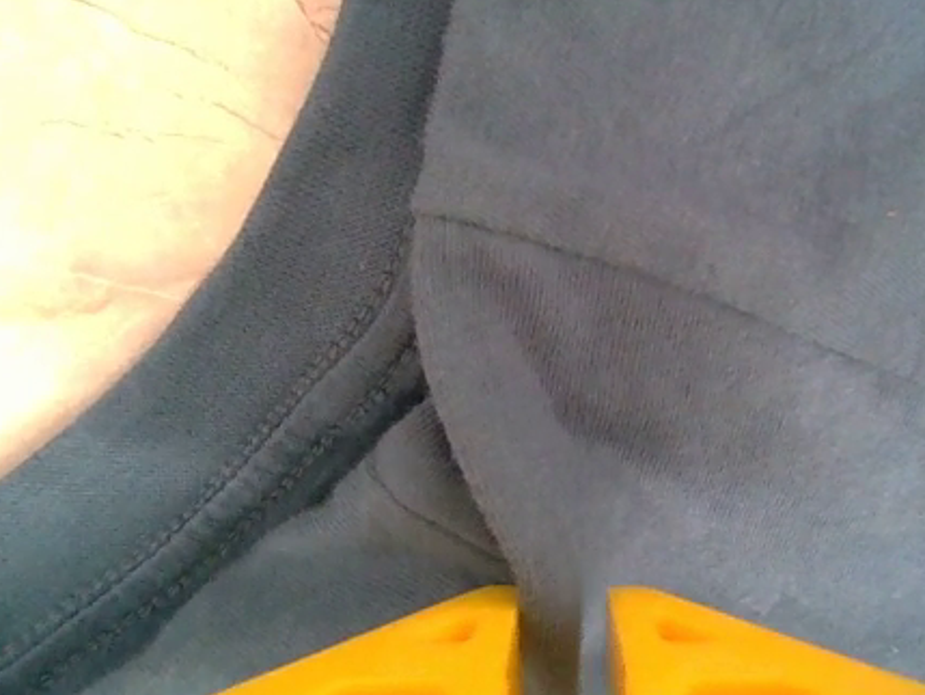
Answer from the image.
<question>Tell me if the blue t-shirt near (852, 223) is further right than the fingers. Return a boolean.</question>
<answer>true</answer>
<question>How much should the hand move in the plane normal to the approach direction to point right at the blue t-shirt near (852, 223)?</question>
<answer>To center the blue t-shirt near (852, 223) on the tool axis, the gripper moves 0.038 m right and 0.034 m up.</answer>
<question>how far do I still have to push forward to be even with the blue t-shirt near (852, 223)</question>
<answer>Ignoring sideways offset, the blue t-shirt near (852, 223) is ahead of the fingertips along the approach axis by 0.038 m.</answer>
